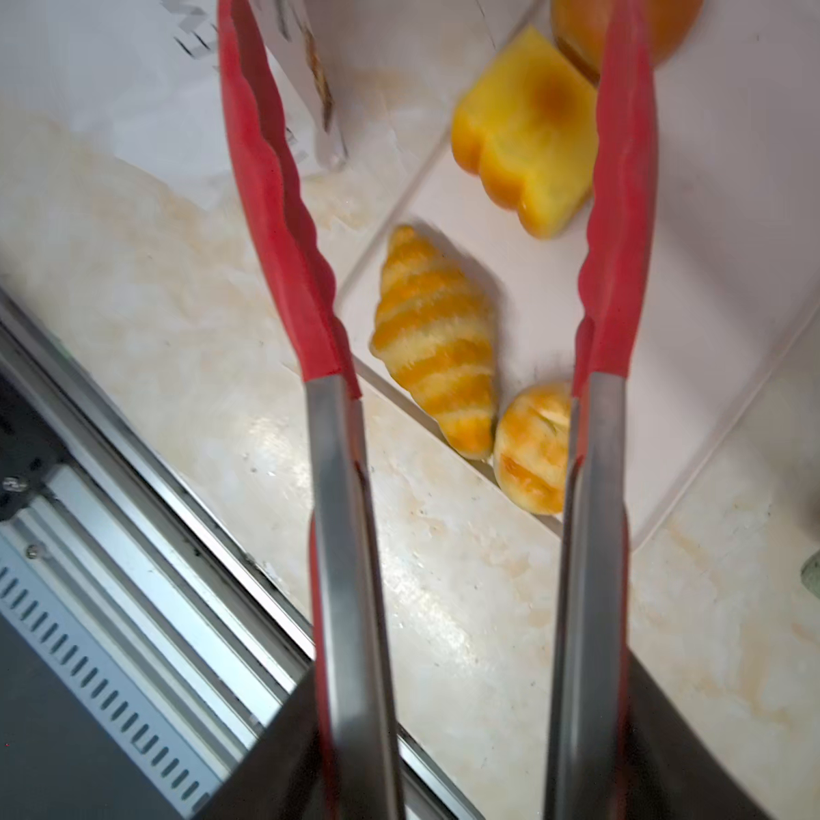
I'm aiming for the croissant near (433, 334): left or right from here? left
In the wrist cam view, is the tray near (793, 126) up or down from where the gripper points, and by how much (inches)? up: 4.2 in
For alignment with the tray, what lateral step should the arm take (inches)? right: 8.8 in
Tool tip moves 15 in along its heading. Still short of the tray afterwards? (Y/N) N
Give the depth of the croissant near (433, 334) relative to the camera. (in inches) approximately 11.1 in
